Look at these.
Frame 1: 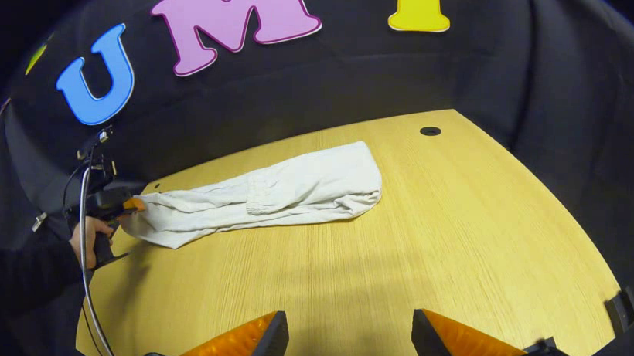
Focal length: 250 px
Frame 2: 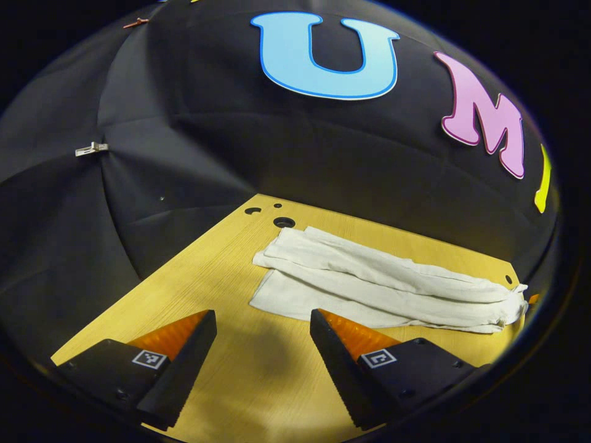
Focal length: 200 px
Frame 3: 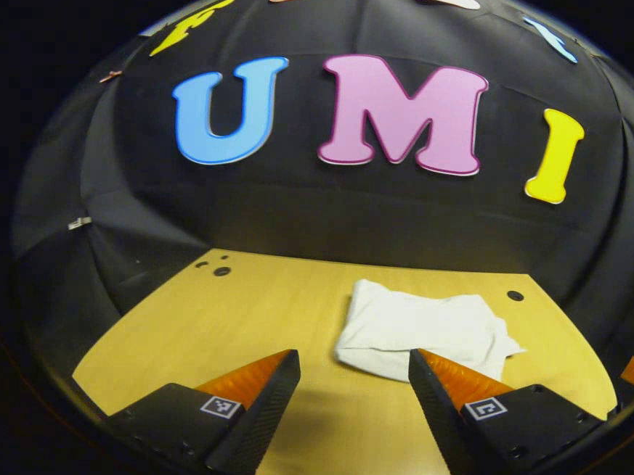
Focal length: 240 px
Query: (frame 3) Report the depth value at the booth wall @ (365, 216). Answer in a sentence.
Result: Judging by eye, the booth wall @ (365, 216) is 53.4 centimetres from the camera.
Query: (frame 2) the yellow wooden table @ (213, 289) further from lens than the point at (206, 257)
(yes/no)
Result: no
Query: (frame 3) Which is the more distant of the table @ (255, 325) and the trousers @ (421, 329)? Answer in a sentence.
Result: Of the table @ (255, 325) and the trousers @ (421, 329), the camera is farther from the table.
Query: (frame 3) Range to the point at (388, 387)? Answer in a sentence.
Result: In camera coordinates, the point at (388, 387) has a depth of 26.3 centimetres.
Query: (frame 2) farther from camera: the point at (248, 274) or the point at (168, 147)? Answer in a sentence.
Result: Measured from the camera, the farther of the point at (248, 274) and the point at (168, 147) is the point at (168, 147).
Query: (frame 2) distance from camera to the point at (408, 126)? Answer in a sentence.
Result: In camera coordinates, the point at (408, 126) has a depth of 31.1 centimetres.
